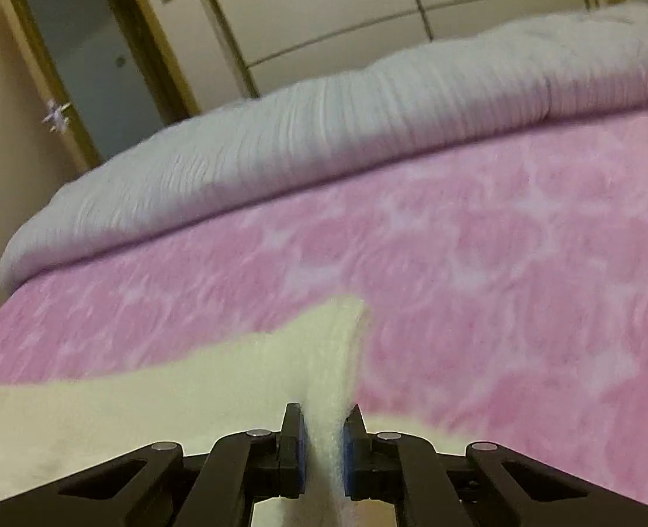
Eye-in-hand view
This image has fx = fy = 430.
[INFO] the point at (x=218, y=325) z-depth (cm): 50
[INFO] the point at (x=6, y=205) range from camera (cm): 183
[INFO] estimated depth of the pink blanket at (x=561, y=270) (cm): 36
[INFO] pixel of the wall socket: Not in the image.
